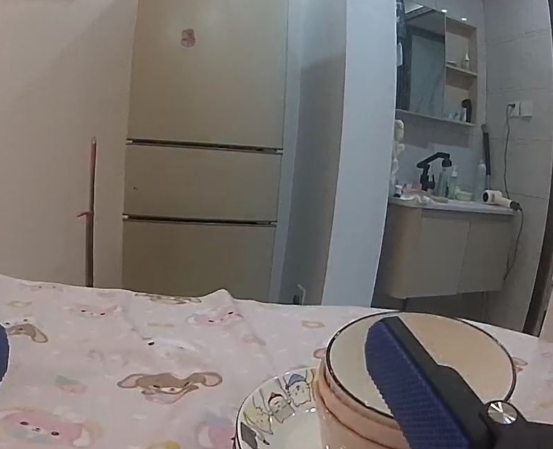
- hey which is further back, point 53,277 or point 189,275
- point 53,277
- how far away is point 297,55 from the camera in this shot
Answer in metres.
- 1.94 meters
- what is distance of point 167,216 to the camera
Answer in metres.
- 1.37 meters
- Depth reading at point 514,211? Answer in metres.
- 1.95 meters
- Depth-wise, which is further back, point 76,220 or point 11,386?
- point 76,220
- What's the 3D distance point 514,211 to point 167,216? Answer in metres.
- 1.67 meters
